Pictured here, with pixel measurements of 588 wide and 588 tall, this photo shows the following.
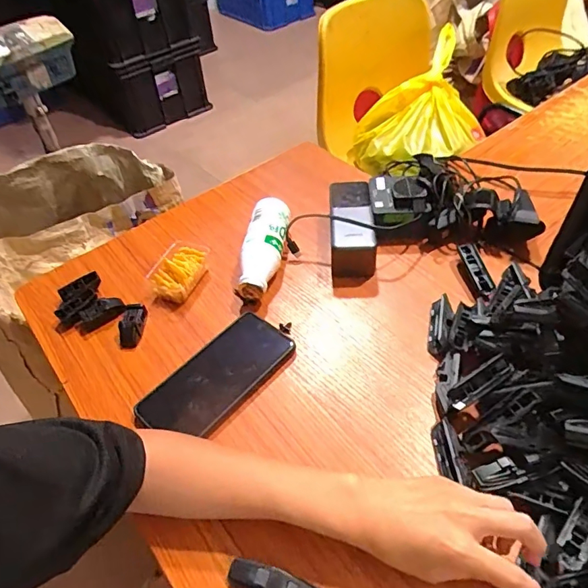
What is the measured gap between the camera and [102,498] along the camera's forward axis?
1.067 feet

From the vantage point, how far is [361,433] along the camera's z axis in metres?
0.435

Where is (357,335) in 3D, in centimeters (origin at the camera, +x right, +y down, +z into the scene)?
(6.9, 4.6, 50.8)

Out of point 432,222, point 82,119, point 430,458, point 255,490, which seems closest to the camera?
point 255,490

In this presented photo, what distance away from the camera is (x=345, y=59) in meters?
1.020

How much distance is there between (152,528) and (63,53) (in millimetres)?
1222

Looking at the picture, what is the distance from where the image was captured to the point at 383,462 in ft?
1.361

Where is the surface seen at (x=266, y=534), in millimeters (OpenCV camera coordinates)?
(-22, 194, 373)

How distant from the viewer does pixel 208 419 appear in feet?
1.444

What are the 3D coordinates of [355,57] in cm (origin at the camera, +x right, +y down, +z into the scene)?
(13.7, -52.5, 102.8)

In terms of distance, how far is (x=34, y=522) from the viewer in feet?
0.950

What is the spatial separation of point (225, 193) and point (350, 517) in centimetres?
51.5

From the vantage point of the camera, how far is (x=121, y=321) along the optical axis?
535 mm

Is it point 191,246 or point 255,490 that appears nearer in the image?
point 255,490

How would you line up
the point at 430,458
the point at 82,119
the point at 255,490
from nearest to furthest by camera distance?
the point at 255,490 < the point at 430,458 < the point at 82,119

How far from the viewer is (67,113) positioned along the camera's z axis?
2426mm

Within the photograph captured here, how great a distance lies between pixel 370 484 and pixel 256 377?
0.169 m

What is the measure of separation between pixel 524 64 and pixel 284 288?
3.897 feet

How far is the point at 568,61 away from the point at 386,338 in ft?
3.790

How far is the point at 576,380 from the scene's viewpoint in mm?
363

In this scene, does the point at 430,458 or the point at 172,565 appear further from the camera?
the point at 430,458

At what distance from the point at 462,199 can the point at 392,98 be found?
521 mm

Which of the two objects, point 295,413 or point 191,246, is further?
point 191,246
